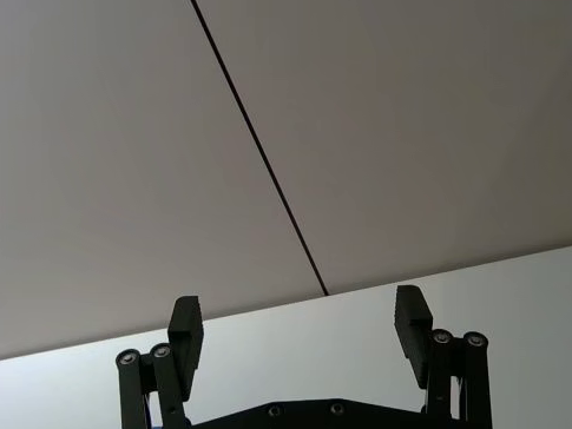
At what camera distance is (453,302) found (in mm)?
476

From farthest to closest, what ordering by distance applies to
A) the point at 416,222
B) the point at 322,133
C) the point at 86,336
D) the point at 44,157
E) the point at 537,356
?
1. the point at 86,336
2. the point at 44,157
3. the point at 416,222
4. the point at 322,133
5. the point at 537,356

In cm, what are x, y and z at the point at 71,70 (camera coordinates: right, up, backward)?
(-22.2, 15.0, -46.9)

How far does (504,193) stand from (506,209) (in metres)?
0.018

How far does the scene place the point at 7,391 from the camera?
25.68 inches

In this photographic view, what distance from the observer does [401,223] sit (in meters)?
0.502

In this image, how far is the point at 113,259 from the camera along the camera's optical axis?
1.965 ft

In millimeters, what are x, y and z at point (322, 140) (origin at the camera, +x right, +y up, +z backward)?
(37, 75, -466)

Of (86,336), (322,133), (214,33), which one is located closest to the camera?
(214,33)

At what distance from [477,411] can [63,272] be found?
0.614m

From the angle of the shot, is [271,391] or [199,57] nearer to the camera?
[199,57]

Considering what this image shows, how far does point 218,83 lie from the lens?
0.452 metres

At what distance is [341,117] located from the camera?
1.475 feet

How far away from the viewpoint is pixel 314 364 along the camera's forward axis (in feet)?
1.575

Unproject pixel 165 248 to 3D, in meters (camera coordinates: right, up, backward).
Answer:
(-0.148, -0.041, -0.575)

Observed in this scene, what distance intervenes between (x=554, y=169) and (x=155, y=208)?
42.5 cm

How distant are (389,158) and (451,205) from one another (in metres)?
0.083

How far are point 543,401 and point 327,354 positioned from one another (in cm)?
19.8

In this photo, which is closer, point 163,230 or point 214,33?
point 214,33

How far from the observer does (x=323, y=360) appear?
18.88 inches

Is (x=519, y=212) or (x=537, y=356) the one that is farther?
(x=519, y=212)

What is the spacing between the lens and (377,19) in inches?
15.61

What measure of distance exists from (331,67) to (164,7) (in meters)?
0.166
